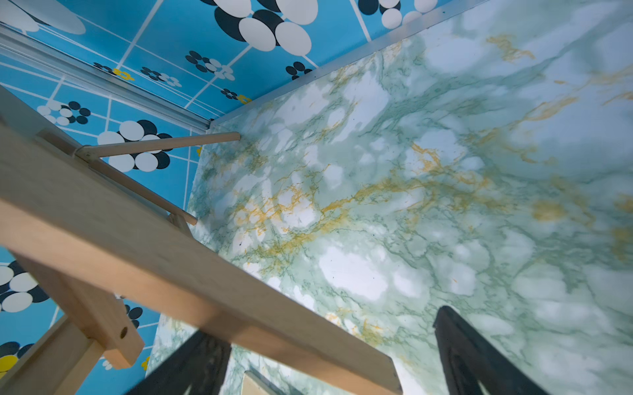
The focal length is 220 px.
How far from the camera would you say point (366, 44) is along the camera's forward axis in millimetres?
297

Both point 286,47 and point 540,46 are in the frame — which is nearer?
point 540,46

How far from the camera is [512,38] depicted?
18.0 cm

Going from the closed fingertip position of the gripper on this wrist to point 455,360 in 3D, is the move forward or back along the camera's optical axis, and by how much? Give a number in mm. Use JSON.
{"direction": "back", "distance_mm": 17}

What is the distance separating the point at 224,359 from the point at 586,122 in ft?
0.787

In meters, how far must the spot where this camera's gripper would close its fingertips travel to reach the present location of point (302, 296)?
0.175

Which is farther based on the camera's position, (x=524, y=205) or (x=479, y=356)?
(x=524, y=205)

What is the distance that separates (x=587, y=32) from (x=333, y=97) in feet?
0.753

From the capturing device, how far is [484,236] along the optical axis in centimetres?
16.2

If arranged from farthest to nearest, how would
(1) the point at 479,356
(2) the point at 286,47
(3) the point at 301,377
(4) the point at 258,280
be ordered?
(2) the point at 286,47, (3) the point at 301,377, (4) the point at 258,280, (1) the point at 479,356

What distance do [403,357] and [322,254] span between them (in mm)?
114

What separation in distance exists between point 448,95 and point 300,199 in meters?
0.196

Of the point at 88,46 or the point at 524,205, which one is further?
the point at 88,46

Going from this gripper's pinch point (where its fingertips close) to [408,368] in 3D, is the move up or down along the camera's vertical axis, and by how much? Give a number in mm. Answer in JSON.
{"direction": "down", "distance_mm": 78}

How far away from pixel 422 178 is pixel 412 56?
129 millimetres

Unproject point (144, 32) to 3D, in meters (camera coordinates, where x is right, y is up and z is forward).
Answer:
(-0.311, 0.252, 0.371)

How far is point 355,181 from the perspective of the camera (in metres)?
0.245

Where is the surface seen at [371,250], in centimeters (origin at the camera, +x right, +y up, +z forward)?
(4.1, -5.2, 21.6)

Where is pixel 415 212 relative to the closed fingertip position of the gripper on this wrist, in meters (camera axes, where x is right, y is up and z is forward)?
(0.077, 0.035, 0.102)

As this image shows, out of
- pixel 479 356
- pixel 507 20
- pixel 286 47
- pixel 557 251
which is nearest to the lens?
pixel 479 356

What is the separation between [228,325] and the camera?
0.073 m

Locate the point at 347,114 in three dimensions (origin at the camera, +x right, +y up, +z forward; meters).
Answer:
(0.024, 0.092, 0.276)

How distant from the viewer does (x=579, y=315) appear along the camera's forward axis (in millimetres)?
126

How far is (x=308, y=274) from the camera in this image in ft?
0.847

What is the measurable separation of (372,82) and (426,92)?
7.1cm

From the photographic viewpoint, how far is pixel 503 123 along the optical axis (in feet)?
0.559

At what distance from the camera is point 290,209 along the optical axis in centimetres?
30.4
